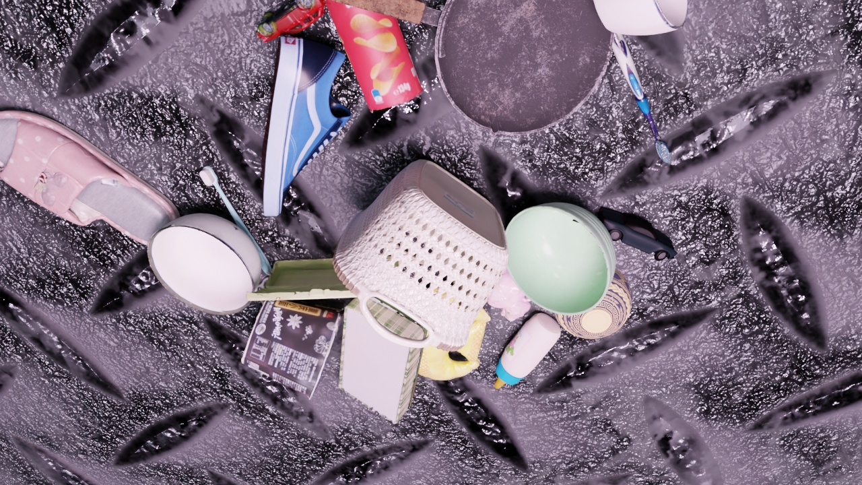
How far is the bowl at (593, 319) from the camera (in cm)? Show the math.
Opposite edges: (562, 328), (627, 282)
True size ≈ 11.1 cm
Size in pixels = √((627 − 562)² + (328 − 282)²) = 80 px
Focal length ≈ 620 px
Depth = focal length × true size / size in pixels = 620 × 11.1 / 80 = 86.0 cm
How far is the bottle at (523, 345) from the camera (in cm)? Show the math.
Opposite edges: (552, 317), (495, 388)
True size ≈ 13.5 cm
Size in pixels = √((552 − 495)² + (388 − 317)²) = 91 px
Depth = focal length × true size / size in pixels = 620 × 13.5 / 91 = 92.0 cm
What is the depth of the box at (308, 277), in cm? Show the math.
Opposite edges: (246, 299), (357, 296)
True size ≈ 14.8 cm
Size in pixels = √((357 − 246)² + (299 − 296)²) = 111 px
Depth = focal length × true size / size in pixels = 620 × 14.8 / 111 = 82.7 cm
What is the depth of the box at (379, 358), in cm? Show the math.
Opposite edges: (354, 299), (395, 423)
True size ≈ 18.8 cm
Size in pixels = √((395 − 354)² + (423 − 299)²) = 131 px
Depth = focal length × true size / size in pixels = 620 × 18.8 / 131 = 89.0 cm
